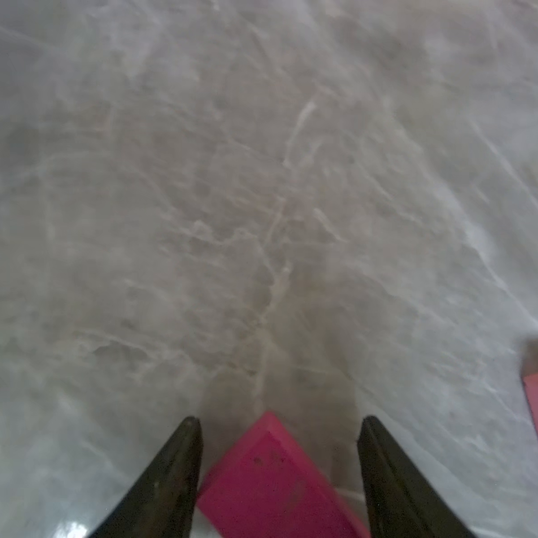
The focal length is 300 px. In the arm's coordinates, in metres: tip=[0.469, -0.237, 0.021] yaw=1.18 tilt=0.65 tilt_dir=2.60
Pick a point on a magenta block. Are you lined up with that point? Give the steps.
Magenta block: at (267, 484)
Going straight down, the gripper lands at: (280, 436)
Offset right in the image ≈ -0.005 m
Offset up in the image ≈ -0.009 m
Image right, in the arm's axes = (cos(yaw), sin(yaw)) = (cos(1.18), sin(1.18)) = (0.381, 0.925)
Image up, in the arm's axes = (-sin(yaw), cos(yaw)) = (-0.925, 0.381)
Move = offset right × image right + offset up × image up = -0.005 × (0.381, 0.925) + (-0.009) × (-0.925, 0.381) = (0.006, -0.008) m
Target = tip + move = (0.469, -0.237) + (0.006, -0.008) = (0.475, -0.245) m
Length of the move = √(0.006² + (-0.008)²) = 0.010 m
Lined up (within 0.02 m)? 0.010 < 0.02, so yes
